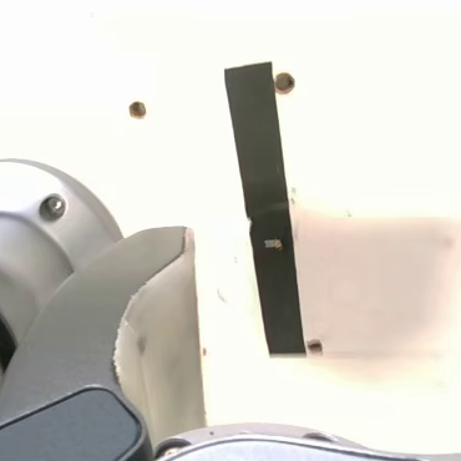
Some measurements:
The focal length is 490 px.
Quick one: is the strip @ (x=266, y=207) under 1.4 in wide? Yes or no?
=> yes
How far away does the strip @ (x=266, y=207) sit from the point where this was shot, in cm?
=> 22.6 cm
